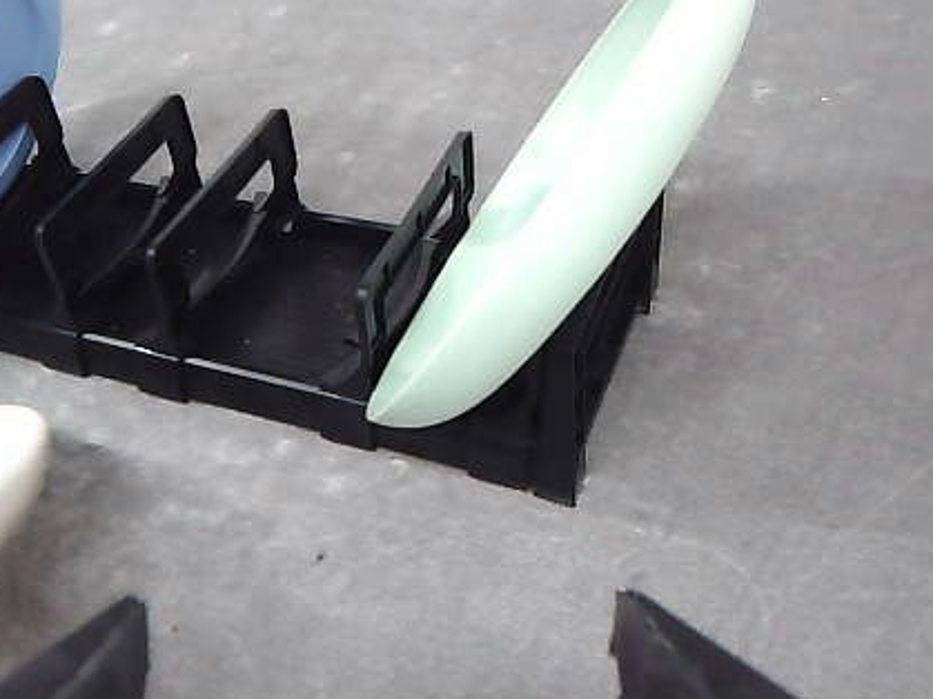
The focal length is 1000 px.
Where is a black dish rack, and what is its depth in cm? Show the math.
Pixel: (266, 306)
Opposite edges: (188, 400), (260, 120)
Size in the image = √((260 − 188)² + (400 − 120)²) = 289 px
Real size ≈ 12.0 cm
Distance = focal length × real size / size in the image = 1000 × 12.0 / 289 = 41.5 cm
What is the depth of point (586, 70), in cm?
36.1
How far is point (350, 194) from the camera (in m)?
0.506
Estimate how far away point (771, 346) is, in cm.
39.6
